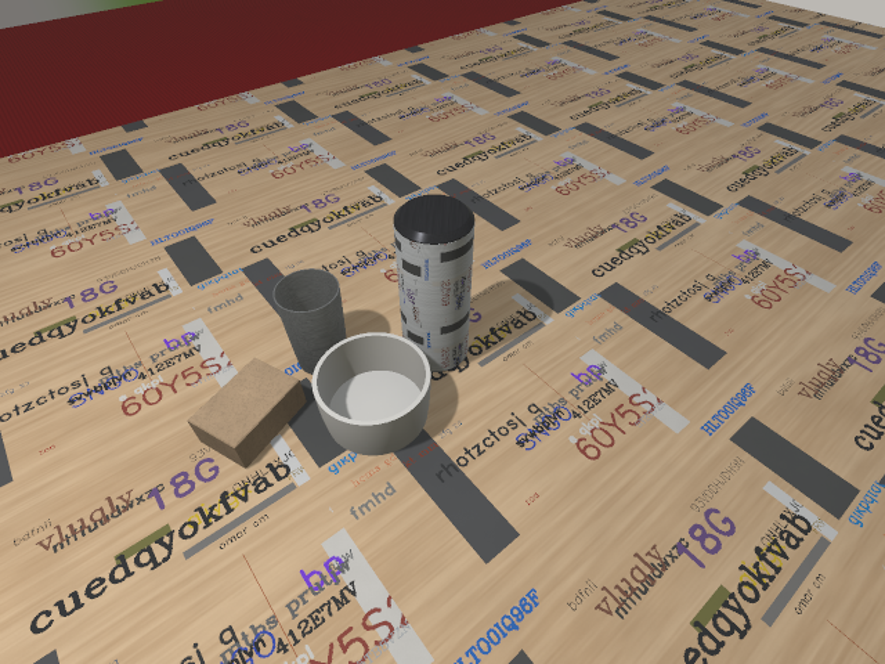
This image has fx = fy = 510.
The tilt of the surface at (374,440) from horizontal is 87 degrees.
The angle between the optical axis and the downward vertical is 43 degrees.
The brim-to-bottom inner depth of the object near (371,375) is 3.8 centimeters.
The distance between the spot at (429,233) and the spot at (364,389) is 14.2 centimeters.
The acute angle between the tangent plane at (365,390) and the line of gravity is 90 degrees.
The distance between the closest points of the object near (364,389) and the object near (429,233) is 0.7 centimeters.
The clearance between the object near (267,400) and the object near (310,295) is 2.1 centimeters.
